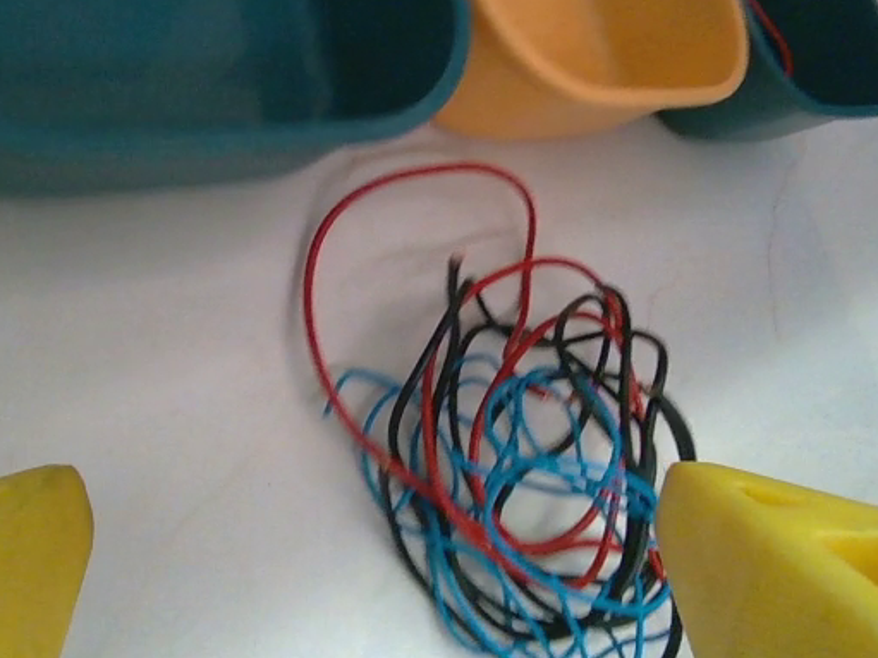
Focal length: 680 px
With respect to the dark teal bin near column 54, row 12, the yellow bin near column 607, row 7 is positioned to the right in the frame.
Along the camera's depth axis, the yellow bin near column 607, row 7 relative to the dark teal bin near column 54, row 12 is farther.
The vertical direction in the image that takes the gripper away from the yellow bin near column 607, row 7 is down.
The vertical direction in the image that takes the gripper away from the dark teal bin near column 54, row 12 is down.
